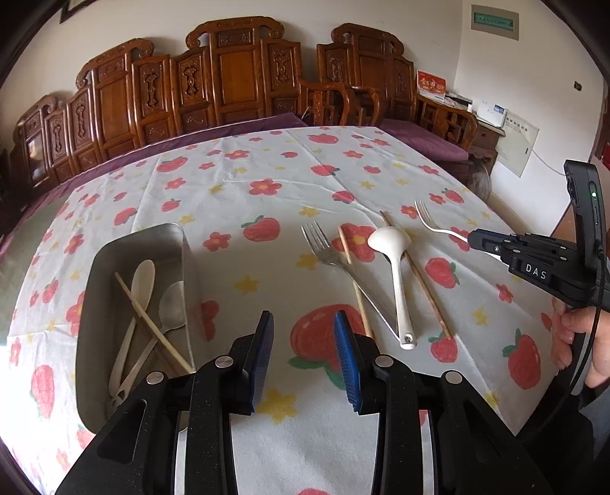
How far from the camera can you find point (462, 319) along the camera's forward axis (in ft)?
0.70

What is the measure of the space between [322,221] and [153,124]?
3.887ft

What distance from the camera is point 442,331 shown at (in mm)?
207

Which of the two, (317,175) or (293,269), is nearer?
(293,269)

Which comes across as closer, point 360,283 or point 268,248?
point 360,283

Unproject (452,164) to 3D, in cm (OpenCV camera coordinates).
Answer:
(73.2, -46.9, 92.6)

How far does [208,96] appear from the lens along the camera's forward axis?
0.91m

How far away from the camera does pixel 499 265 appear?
0.27 m

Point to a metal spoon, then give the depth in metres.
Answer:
(172,305), 0.203 metres

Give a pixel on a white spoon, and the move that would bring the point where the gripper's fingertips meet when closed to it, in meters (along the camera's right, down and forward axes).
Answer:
[143,274], offset (-0.177, -0.018, 0.083)

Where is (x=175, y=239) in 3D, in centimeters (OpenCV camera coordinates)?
(-14.3, -2.2, 23.3)

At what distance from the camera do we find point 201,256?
0.27 m

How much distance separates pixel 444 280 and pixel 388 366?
229 mm

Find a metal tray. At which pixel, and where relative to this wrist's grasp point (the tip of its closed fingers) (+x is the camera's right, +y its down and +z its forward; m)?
(134, 244), offset (-0.196, -0.052, 0.087)

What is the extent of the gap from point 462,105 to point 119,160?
2210mm

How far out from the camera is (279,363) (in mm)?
186

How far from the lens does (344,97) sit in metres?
0.67

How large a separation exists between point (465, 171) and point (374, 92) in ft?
2.32

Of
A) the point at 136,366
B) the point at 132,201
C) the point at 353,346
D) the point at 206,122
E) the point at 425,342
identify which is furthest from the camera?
the point at 206,122

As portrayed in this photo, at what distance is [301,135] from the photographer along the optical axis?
0.56 metres
